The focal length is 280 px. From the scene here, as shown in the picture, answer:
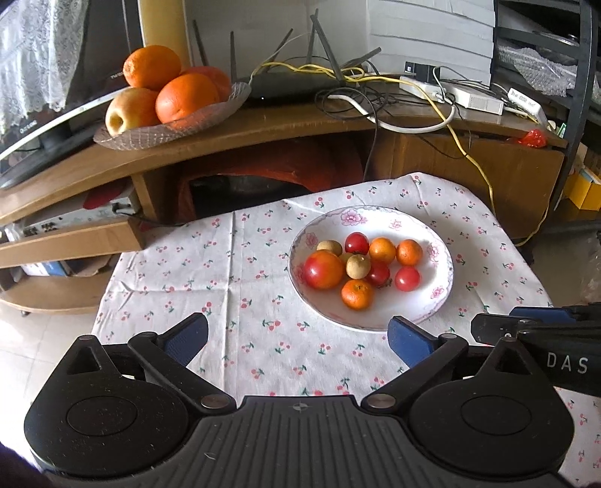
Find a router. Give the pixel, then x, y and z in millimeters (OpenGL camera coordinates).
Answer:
(293, 89), at (-11, 279, -418)

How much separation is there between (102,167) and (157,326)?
0.794ft

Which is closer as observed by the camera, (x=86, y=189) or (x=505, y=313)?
(x=505, y=313)

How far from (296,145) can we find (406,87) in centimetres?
31.2

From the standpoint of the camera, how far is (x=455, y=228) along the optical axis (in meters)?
0.360

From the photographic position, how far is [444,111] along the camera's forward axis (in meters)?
0.399

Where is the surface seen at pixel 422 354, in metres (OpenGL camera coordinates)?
(0.051, -0.042, -0.103)

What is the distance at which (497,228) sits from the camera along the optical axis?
1.126 ft

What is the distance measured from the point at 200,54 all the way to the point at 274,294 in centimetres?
51.2

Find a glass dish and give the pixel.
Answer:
(164, 127)

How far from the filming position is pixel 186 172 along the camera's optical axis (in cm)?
44.0

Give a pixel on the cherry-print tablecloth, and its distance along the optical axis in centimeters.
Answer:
(225, 270), 34.4 centimeters

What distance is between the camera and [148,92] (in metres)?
0.298

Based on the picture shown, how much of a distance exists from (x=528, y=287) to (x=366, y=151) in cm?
43.7

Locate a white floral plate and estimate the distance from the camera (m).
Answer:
[431, 300], 0.263 m

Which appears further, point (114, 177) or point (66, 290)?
point (66, 290)

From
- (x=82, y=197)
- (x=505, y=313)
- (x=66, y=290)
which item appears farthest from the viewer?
(x=66, y=290)

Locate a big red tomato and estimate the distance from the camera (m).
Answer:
(322,269), 0.275 m

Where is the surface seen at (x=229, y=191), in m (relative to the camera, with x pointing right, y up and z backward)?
(-0.124, 0.111, -0.482)

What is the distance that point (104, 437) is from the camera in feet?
0.129

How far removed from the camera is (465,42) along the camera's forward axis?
50.0 cm

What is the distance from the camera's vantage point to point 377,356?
0.824 ft
